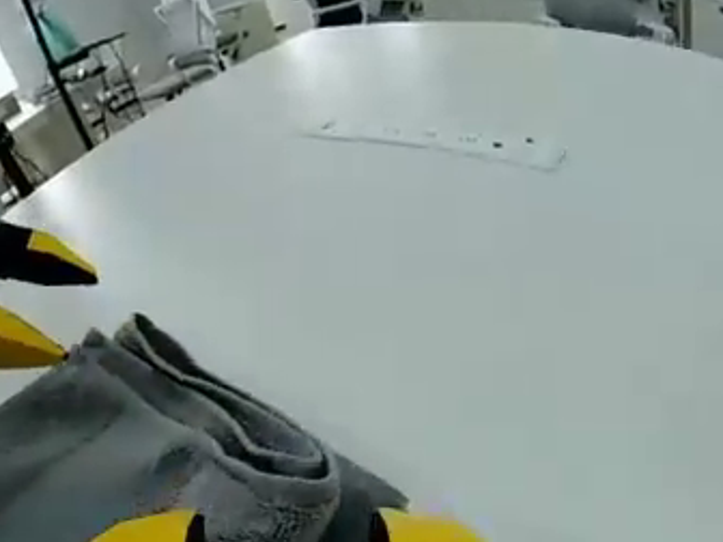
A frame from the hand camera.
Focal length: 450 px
Query: How much is the distance from the spot at (528, 123) to the spot at (642, 360)?
A. 0.15 m
B. 0.57 m
C. 1.10 m
D. 0.29 m
Result: D
Query: Tell me the distance from the viewpoint to the spot at (384, 11).
A. 1.72 m
B. 3.80 m
C. 2.56 m
D. 5.66 m
Result: C
Query: Does the spot at (528, 123) fall at a range of less than 0.3 m from the camera?
A. Yes
B. No
Result: B
